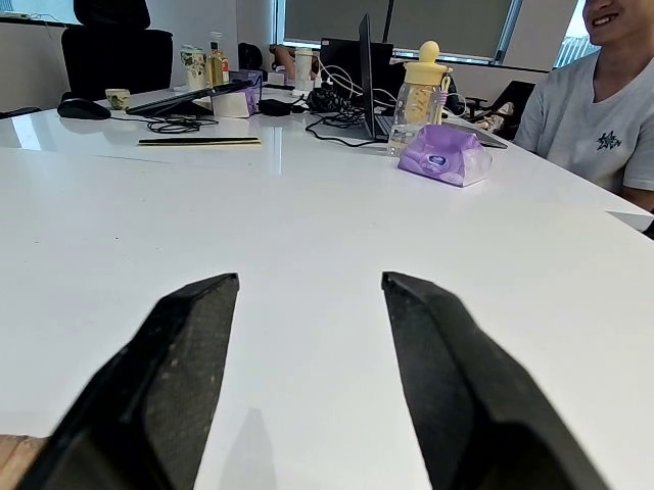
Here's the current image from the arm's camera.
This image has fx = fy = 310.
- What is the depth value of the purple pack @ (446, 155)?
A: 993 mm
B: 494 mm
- B
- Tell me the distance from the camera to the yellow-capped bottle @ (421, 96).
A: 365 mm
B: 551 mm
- B
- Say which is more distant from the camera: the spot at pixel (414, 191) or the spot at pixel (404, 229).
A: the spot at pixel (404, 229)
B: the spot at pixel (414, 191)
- B
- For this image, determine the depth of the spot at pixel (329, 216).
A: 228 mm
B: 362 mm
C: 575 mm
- B
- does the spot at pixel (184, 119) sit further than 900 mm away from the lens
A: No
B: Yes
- A
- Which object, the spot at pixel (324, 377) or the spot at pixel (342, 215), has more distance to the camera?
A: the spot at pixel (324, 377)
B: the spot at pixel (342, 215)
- B
